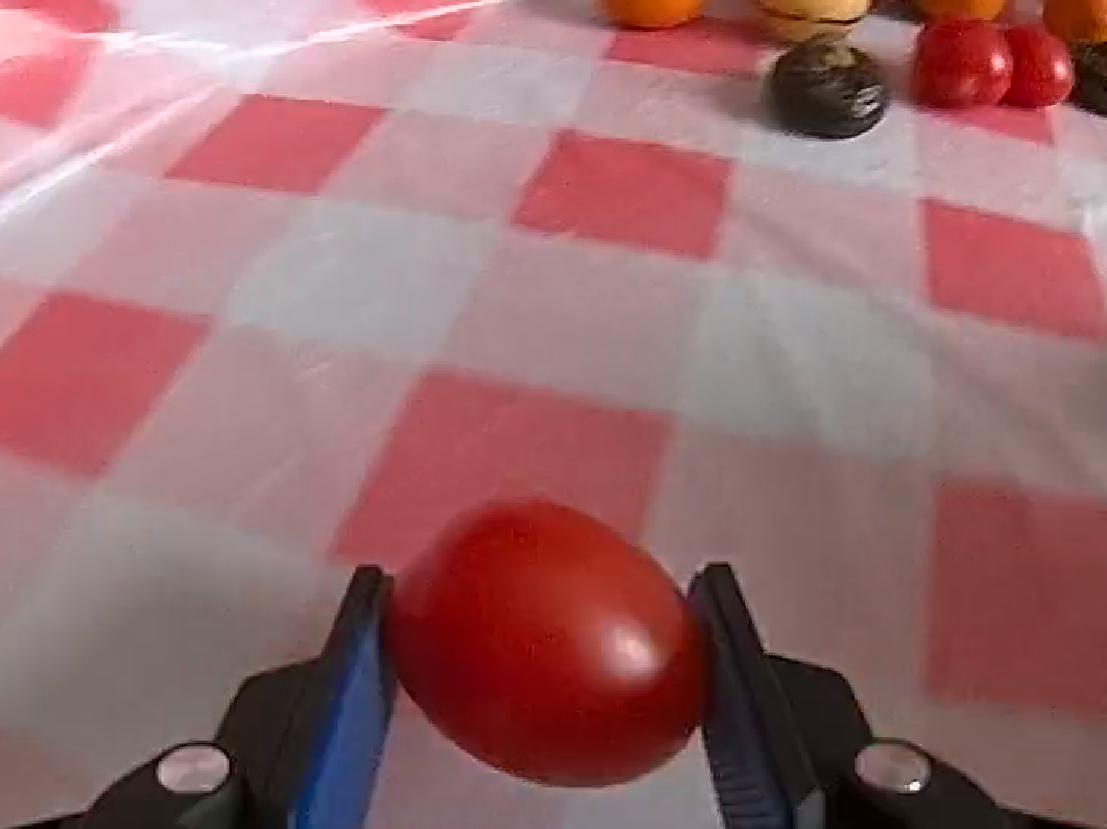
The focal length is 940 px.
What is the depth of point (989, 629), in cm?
16.0
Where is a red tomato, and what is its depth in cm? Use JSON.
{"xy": [539, 635], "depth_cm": 10.0}
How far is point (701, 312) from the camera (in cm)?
22.6
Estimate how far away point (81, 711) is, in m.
0.15
